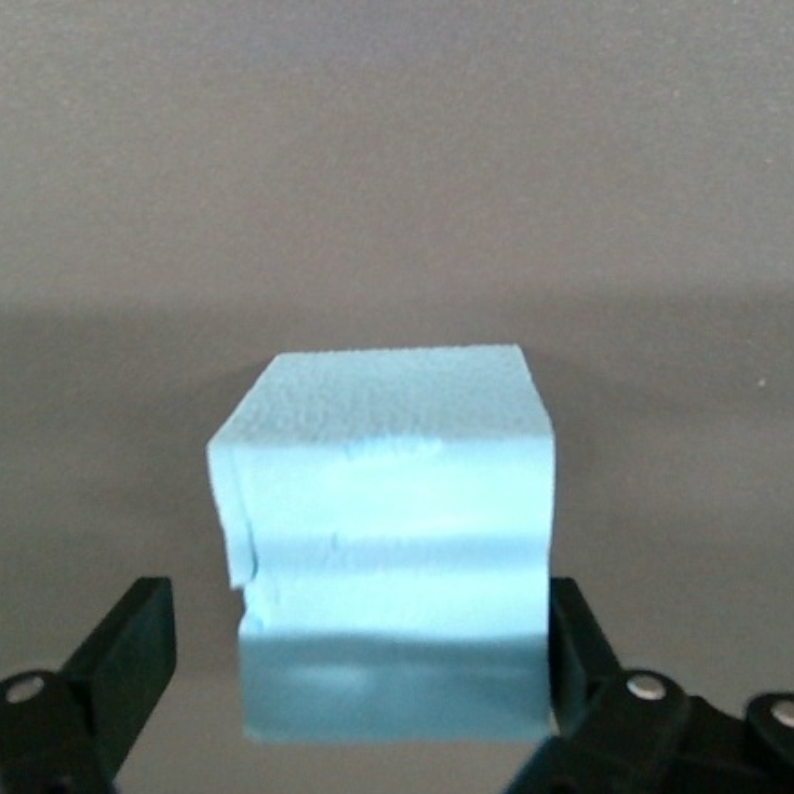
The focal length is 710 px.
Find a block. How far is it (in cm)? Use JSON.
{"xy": [380, 476], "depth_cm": 11.4}
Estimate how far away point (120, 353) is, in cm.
17.3
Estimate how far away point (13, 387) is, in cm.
17.6
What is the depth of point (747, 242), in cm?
16.2
